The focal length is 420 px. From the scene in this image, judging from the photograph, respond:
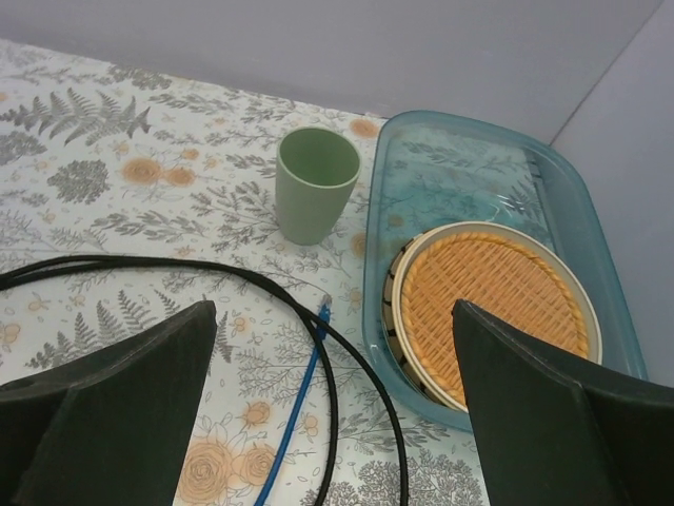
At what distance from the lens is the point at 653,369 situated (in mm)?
407

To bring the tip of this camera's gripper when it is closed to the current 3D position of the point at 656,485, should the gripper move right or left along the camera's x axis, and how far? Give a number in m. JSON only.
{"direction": "right", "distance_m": 0.046}

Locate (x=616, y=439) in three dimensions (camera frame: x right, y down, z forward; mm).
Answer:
(42, 27, 61)

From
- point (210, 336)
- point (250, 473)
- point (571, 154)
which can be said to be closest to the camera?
point (210, 336)

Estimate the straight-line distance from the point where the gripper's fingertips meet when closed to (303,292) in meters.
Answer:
0.264

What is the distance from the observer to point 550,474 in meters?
0.080

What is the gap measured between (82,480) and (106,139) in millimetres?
481

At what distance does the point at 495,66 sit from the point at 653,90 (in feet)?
0.595

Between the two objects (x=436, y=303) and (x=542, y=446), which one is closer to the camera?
(x=542, y=446)

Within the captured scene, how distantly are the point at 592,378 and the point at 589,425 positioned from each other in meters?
0.015

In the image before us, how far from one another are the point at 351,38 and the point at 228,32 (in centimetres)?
15.6

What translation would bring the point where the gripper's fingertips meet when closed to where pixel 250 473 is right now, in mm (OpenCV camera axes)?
(-65, 146, 164)

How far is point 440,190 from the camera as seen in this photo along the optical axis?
1.763ft

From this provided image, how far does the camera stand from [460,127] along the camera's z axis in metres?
0.499

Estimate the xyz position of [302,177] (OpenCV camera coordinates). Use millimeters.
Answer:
(-35, -81, 422)

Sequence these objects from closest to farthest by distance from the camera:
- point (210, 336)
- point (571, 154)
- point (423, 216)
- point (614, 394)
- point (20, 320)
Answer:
point (614, 394) < point (210, 336) < point (20, 320) < point (423, 216) < point (571, 154)

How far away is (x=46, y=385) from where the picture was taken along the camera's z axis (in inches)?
2.86

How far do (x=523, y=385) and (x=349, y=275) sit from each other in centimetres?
34.3

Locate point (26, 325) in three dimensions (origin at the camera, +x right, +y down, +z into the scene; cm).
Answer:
(-25.6, 5.6, 33.8)

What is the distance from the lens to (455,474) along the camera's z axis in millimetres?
344

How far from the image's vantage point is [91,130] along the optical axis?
0.469 metres

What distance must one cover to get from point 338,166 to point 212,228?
5.75 inches

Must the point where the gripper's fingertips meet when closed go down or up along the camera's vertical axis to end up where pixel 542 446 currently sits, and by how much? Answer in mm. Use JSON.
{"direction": "down", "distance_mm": 19}

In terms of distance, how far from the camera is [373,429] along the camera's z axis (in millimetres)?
351

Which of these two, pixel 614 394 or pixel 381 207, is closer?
pixel 614 394

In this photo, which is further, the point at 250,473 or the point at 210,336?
the point at 250,473

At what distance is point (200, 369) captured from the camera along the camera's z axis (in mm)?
131
